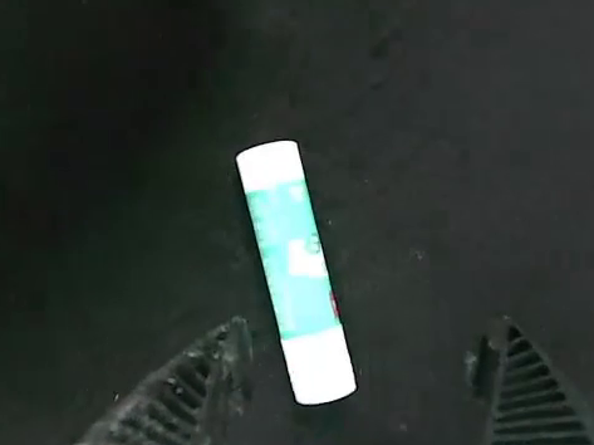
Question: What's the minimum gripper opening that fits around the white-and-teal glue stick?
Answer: Roughly 2.1 cm

